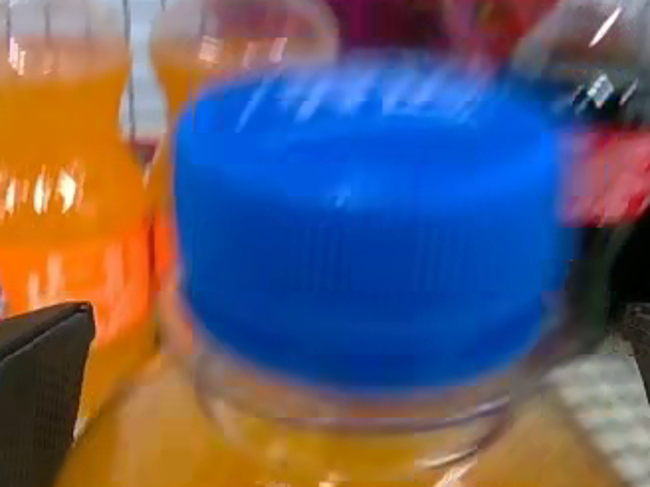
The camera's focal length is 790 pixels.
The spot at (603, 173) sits 26 cm from the camera.
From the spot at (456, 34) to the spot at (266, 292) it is 33 cm.
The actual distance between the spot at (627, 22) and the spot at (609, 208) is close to 6 cm.
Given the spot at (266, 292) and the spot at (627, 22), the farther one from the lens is the spot at (627, 22).
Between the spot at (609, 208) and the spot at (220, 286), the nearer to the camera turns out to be the spot at (220, 286).
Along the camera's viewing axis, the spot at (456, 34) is 37 cm out.
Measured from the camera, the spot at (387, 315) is 6 cm away.
